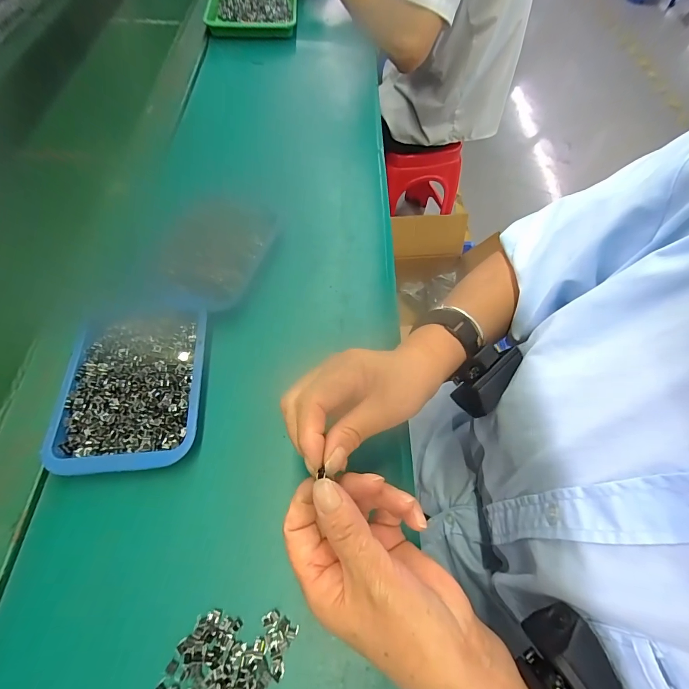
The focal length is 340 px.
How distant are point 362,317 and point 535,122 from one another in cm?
256.8

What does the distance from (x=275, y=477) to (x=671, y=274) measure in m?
0.337

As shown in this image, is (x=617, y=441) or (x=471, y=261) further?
(x=471, y=261)

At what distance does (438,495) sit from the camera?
395mm

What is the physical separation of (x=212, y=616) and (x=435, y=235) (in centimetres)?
106.6

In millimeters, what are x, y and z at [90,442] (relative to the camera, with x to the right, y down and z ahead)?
(-205, 79, 279)

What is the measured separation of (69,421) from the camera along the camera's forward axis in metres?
0.286

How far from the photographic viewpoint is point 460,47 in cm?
79.3

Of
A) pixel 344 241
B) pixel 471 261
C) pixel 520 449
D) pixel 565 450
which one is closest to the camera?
pixel 565 450

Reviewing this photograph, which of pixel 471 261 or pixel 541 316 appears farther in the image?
pixel 471 261

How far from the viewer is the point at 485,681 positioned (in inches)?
6.76

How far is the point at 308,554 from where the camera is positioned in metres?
0.196

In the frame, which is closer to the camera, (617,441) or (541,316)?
(617,441)

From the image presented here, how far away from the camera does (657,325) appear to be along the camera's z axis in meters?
0.186

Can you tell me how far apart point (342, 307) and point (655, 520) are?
0.283 meters

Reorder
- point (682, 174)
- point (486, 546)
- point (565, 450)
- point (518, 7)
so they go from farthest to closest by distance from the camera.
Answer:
point (518, 7)
point (486, 546)
point (565, 450)
point (682, 174)

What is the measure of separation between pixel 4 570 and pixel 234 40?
80.7 cm

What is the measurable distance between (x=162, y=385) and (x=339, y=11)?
0.812 m

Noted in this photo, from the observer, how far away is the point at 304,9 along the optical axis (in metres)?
0.710

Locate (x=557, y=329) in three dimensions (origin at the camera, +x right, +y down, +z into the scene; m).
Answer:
(0.156, -0.011, 0.253)

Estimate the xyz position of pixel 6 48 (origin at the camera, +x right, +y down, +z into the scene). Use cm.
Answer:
(-62.3, -54.5, 63.4)

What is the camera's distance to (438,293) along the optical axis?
1.211 metres

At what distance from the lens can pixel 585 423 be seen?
21.2 centimetres
